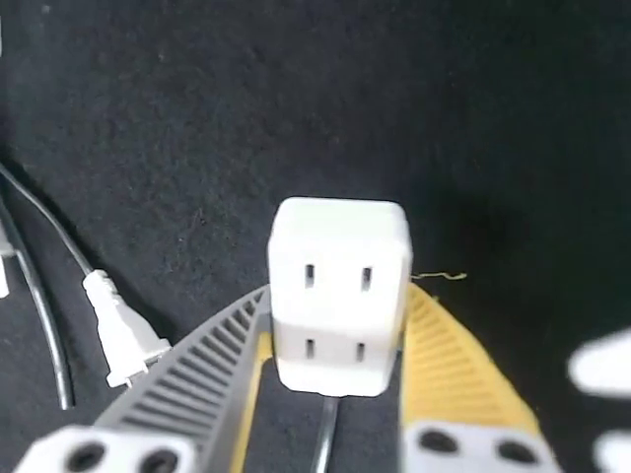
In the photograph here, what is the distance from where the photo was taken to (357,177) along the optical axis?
13.3 centimetres

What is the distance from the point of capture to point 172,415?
0.083m

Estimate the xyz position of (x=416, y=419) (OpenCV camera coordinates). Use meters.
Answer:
(0.021, 0.035, 0.083)

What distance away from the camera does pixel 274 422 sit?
147 millimetres

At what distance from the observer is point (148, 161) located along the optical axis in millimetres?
154

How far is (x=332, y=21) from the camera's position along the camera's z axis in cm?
13.2

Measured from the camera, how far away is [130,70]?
6.04 inches

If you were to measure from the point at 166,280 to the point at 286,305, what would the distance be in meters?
0.064

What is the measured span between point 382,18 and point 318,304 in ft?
0.271

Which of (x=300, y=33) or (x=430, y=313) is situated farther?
(x=300, y=33)

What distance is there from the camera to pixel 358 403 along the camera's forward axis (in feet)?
0.452

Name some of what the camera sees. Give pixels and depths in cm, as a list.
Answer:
- white double socket (340, 259): 9.9 cm
- cloth (493, 118): 12.0 cm

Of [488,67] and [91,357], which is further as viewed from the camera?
[91,357]

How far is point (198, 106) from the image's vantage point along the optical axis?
14.7 centimetres

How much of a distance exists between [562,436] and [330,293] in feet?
0.259

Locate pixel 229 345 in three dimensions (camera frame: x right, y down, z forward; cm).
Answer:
(-1.7, 2.6, 10.1)

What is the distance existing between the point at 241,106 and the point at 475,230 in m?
0.080
